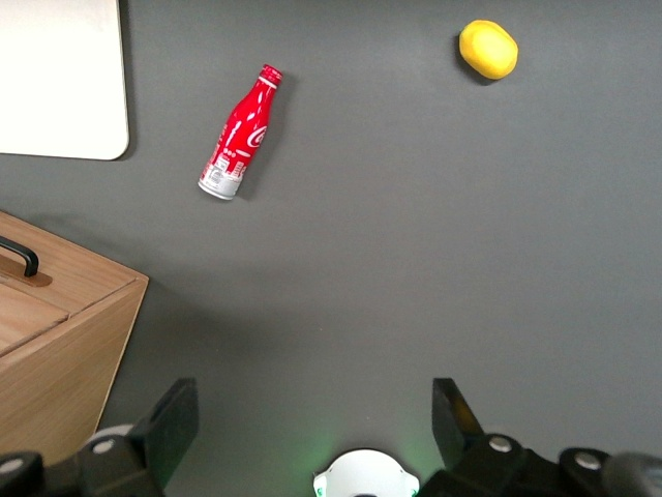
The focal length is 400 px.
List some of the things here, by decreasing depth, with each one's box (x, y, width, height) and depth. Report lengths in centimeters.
1. white device: [0, 0, 129, 159]; 56.1 cm
2. red bottle: [199, 65, 83, 135]; 52.7 cm
3. yellow lemon: [459, 20, 59, 60]; 48.7 cm
4. wooden box: [0, 212, 148, 252]; 45.6 cm

